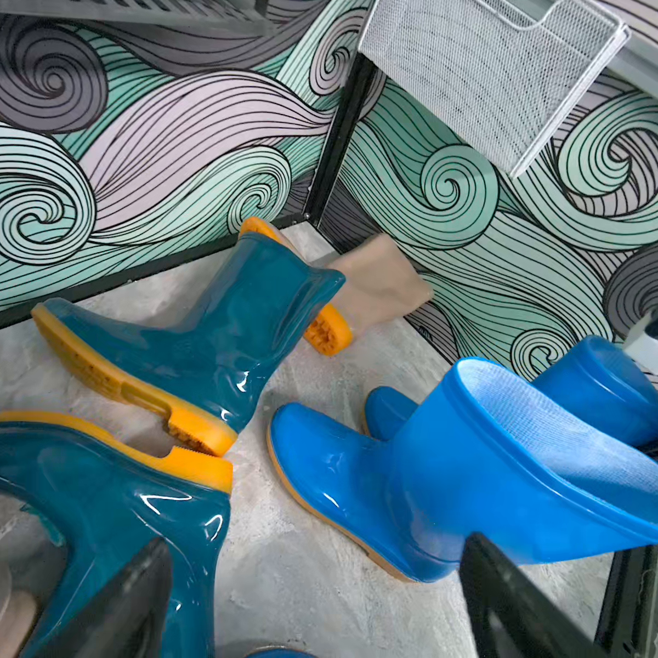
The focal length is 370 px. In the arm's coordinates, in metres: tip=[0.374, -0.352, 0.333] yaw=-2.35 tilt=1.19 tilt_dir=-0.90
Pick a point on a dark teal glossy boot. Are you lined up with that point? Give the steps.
Dark teal glossy boot: pixel (117, 497)
Where the gripper would land if it went straight down: (214, 630)
Gap right in the picture ≈ -0.096 m
Gap up in the picture ≈ 0.079 m
Picture right, in the arm's axes = (cos(yaw), sin(yaw)) = (cos(-2.35), sin(-2.35)) = (-0.703, -0.711)
Picture up, in the arm's axes = (-sin(yaw), cos(yaw)) = (0.711, -0.703)
Move = gap right × picture right + gap up × picture up = -0.096 × (-0.703, -0.711) + 0.079 × (0.711, -0.703) = (0.124, 0.013) m
New position = tip + move = (0.374, -0.352) + (0.124, 0.013) = (0.498, -0.339) m
Length of the move = √(0.124² + 0.013²) = 0.125 m
Lined up (within 0.02 m)? 0.125 ≥ 0.02, so no
